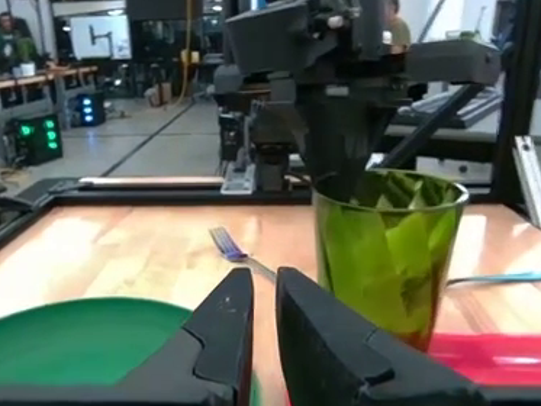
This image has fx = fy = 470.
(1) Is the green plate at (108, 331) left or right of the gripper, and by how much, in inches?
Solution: 4.2 left
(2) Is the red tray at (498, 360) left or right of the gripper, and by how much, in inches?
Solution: 7.9 right
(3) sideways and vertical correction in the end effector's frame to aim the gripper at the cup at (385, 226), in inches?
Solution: 3.0 right, then 1.4 down
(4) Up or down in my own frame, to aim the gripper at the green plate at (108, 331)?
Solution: down
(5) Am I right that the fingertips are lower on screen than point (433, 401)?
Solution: nope
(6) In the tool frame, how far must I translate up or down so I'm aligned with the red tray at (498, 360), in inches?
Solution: 6.8 down
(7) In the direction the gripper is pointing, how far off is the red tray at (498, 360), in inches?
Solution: 8.1
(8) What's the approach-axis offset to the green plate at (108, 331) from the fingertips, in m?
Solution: 0.241
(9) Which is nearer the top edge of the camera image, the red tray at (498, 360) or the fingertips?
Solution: the fingertips
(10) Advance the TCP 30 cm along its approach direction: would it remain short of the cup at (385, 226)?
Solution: nope
